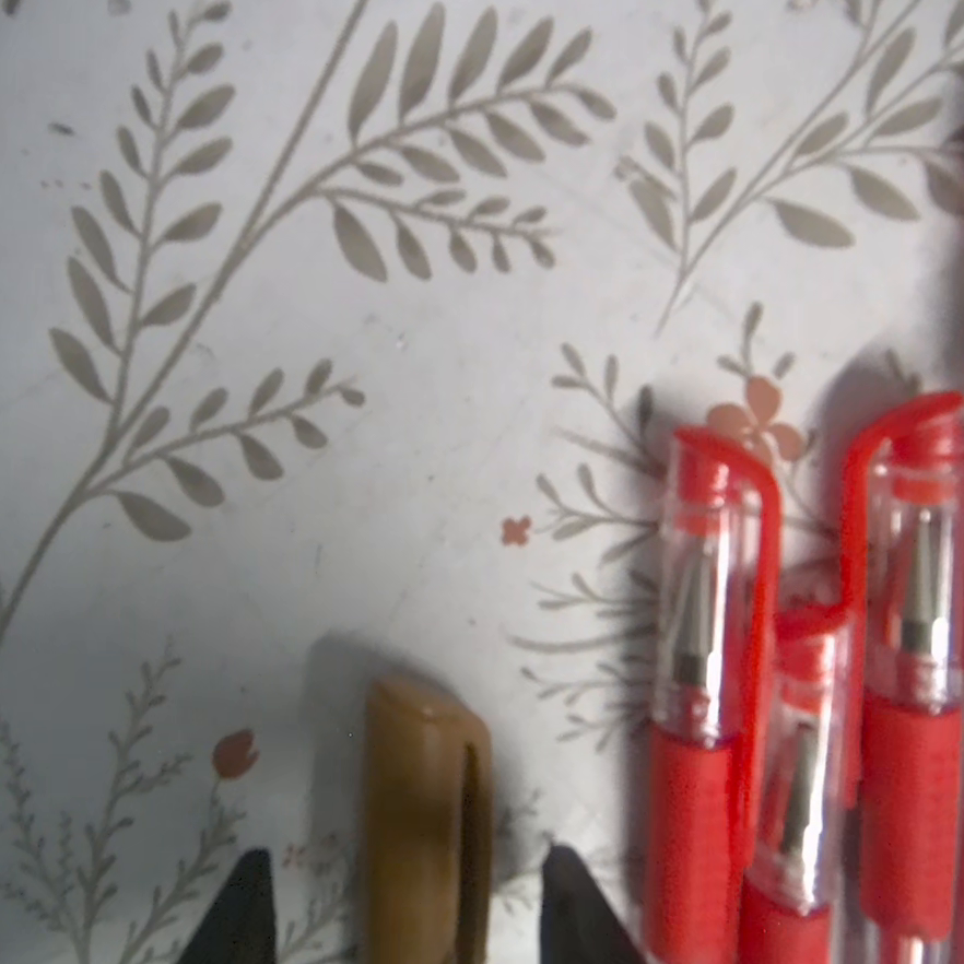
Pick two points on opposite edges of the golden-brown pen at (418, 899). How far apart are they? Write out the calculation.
Physical size ≈ 1.7 cm
Opposite edges: (363, 899), (489, 901)
Apparent size = √((489 − 363)² + (901 − 899)²) = 126 px
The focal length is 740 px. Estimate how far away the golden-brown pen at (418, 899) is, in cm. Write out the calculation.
Depth = focal length × physical size ÷ apparent size = 740 × 1.7 ÷ 126 = 10.0 cm
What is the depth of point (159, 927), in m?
0.103
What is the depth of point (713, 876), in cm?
9.3
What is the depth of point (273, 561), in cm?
9.7
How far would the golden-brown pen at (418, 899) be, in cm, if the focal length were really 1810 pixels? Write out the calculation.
Depth = focal length × physical size ÷ apparent size = 1810 × 1.7 ÷ 126 = 24.4 cm
